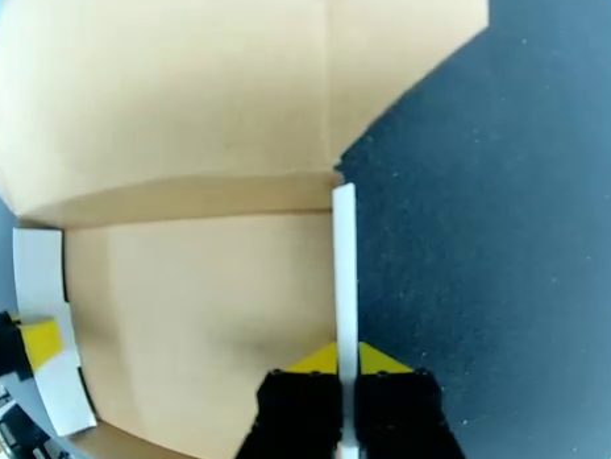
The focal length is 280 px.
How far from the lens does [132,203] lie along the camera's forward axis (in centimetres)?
12.0

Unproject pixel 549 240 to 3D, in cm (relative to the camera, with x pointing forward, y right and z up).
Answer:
(9.5, 11.8, -0.4)

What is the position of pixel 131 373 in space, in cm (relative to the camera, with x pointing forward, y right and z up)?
(11.8, -10.3, -7.8)

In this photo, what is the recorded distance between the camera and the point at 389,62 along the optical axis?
108mm

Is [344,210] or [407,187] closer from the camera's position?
[344,210]

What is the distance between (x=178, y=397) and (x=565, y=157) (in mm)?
243

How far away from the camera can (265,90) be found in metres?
0.114

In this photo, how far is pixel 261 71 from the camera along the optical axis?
11.5 cm

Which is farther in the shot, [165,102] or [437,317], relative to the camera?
[165,102]

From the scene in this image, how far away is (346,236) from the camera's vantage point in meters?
0.076

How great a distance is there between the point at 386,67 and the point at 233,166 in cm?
8.2

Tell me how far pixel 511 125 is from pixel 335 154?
9.1cm

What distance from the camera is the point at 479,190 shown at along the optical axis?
0.334 ft

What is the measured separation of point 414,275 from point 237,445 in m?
0.124

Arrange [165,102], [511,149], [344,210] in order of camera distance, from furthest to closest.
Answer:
[165,102] > [511,149] > [344,210]

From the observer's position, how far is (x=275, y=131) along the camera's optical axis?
11.2 cm

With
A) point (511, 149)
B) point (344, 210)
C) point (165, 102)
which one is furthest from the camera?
point (165, 102)

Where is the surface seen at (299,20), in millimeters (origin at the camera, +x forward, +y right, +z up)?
(114, -8, 109)

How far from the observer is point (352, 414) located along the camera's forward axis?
7.1 centimetres

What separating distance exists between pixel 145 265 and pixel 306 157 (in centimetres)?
9.3

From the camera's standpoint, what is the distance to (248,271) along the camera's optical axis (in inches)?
4.44

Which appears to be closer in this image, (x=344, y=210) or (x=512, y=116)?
(x=344, y=210)

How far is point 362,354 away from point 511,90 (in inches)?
5.78
